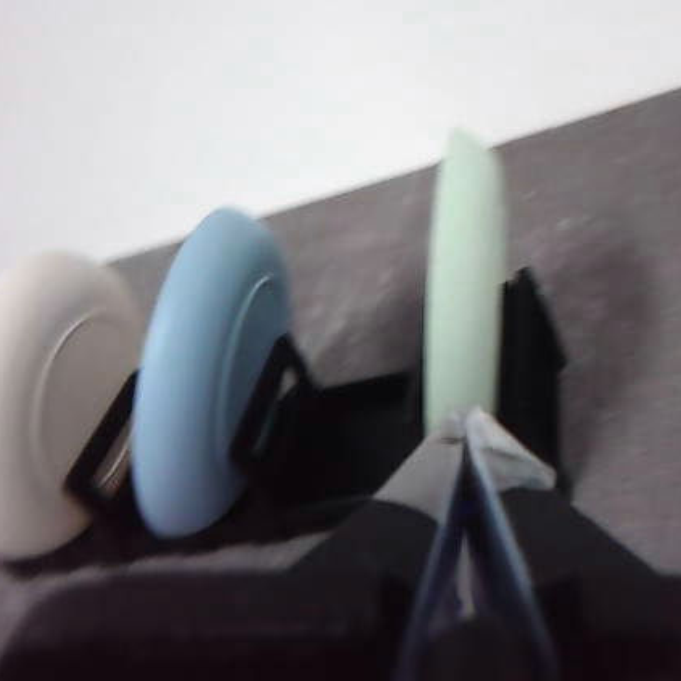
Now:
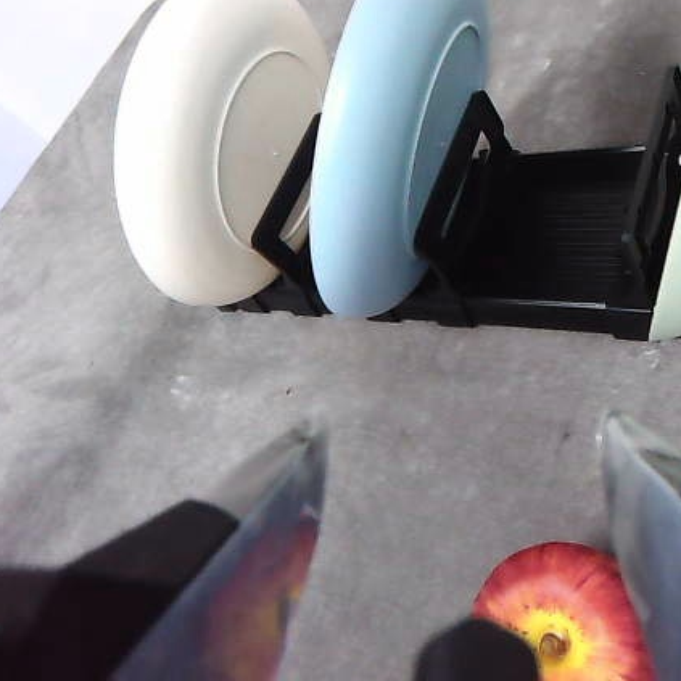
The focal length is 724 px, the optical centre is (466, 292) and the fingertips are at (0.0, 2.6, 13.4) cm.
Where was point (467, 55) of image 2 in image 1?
[272, 302]
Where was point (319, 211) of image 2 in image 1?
[142, 424]
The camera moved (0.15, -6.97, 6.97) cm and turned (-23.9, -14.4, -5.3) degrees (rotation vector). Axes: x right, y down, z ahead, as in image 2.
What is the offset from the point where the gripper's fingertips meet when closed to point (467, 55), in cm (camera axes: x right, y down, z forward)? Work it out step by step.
In image 1: (272, 302)
Lens distortion: small
Corrected for the turn = (272, 302) rotated by (23.9, 14.4, 5.3) degrees = (467, -24)
Disparity in y = -24 - 55 = -79 px
Pixels from centre = -24 - 292 = -316 px
Depth = (focal length × move down - pixels from centre × move ahead) / disparity = (724 × (-6.97) - (-316) × 6.97) / (-79) = (-5046.28 - (-2202.52)) / (-79) = -2843.76 / (-79) = 36.0 cm
Right of the camera = (x - centre x) × depth / focal length = (467 - 466) × 36.0 / 724 = 0.0 cm
Down from the camera = (y - centre y) × depth / focal length = (55 - 292) × 36.0 / 724 = -11.8 cm
Offset = (right, down, depth) - fingertips = (0.0, -11.8, 36.0) - (0.0, 2.6, 13.4) = (0.0, -14.4, 22.6) cm
Would closing now pinch that exact spot? no
